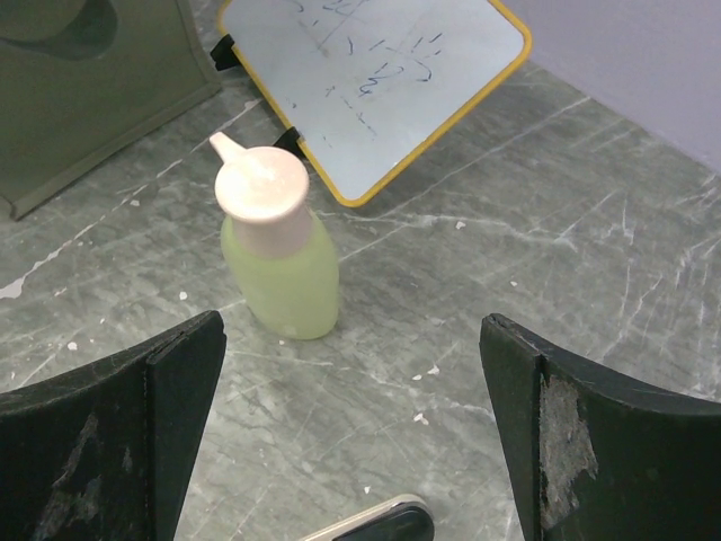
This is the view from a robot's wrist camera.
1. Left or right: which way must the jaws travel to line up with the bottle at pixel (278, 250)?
left
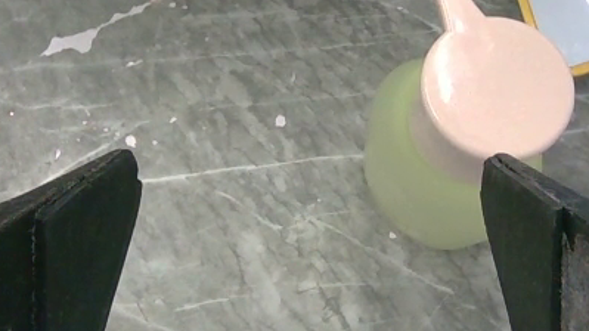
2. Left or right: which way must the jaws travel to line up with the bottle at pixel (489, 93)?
right
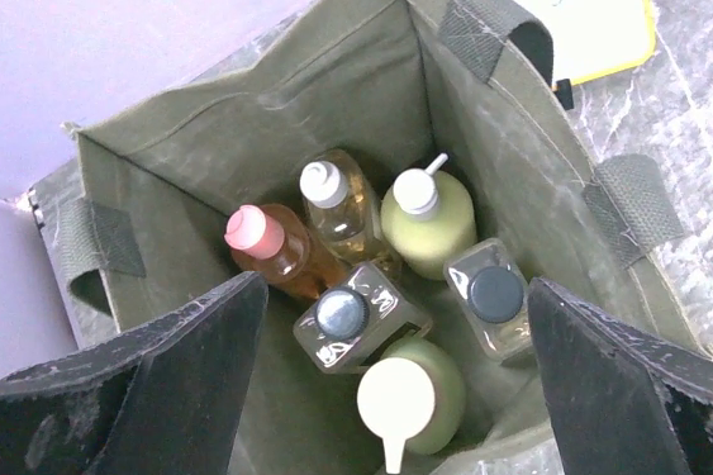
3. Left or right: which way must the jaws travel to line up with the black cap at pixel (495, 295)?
right
